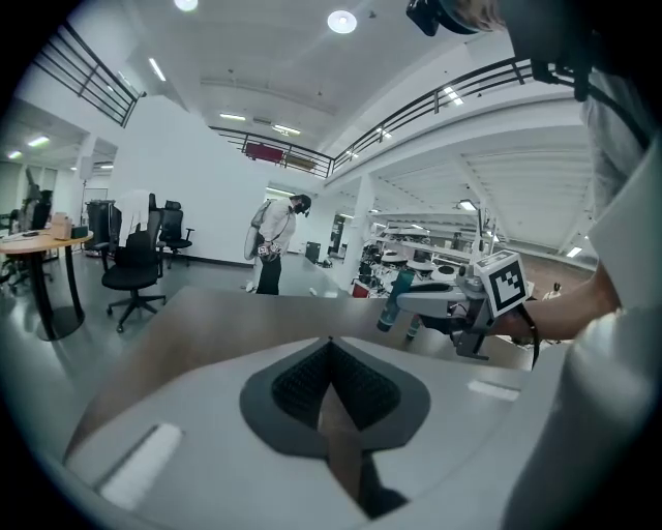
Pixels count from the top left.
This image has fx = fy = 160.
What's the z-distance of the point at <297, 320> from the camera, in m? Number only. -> 0.425
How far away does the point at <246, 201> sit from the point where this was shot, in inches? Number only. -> 113.8
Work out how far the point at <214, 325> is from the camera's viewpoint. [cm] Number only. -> 30.1
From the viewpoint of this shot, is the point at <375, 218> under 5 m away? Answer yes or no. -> yes
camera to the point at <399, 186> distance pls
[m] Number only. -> 3.425
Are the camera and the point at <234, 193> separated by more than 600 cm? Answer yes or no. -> no
